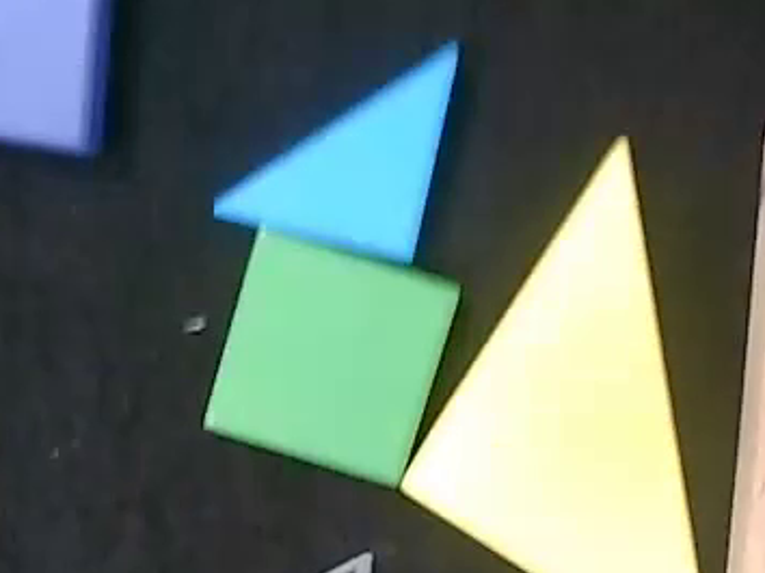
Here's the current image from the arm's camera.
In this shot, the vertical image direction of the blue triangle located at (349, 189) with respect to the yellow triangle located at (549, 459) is up.
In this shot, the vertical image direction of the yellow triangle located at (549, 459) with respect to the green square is down.
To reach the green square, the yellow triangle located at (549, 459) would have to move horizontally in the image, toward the left.
